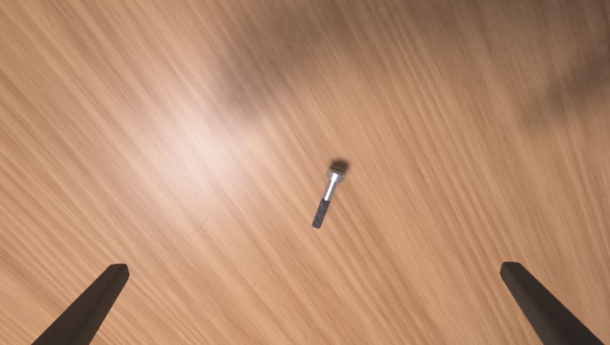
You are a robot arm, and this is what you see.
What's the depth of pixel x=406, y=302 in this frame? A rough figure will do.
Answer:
Around 19 centimetres.
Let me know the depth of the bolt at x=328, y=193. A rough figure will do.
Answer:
It's 16 centimetres away.
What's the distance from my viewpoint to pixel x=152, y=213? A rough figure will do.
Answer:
Looks like 17 centimetres.
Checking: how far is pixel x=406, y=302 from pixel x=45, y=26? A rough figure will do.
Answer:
Best guess: 19 centimetres.
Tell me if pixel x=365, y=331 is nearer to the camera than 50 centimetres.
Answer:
yes
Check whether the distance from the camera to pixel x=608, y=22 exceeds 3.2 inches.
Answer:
yes
